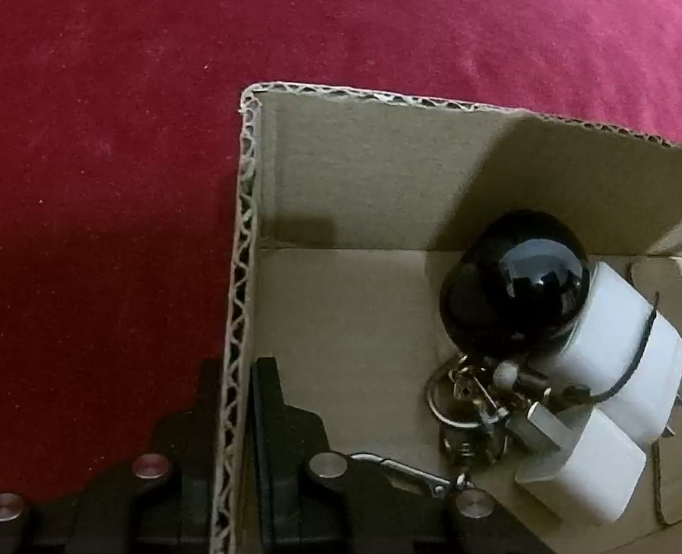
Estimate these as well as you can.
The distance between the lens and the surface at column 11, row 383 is 118 mm.
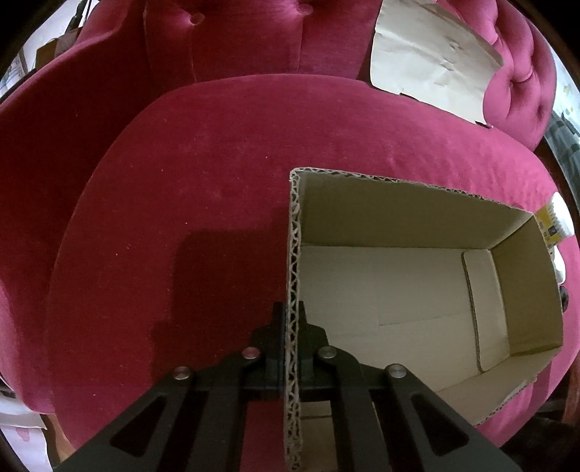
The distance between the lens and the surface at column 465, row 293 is 137 mm.
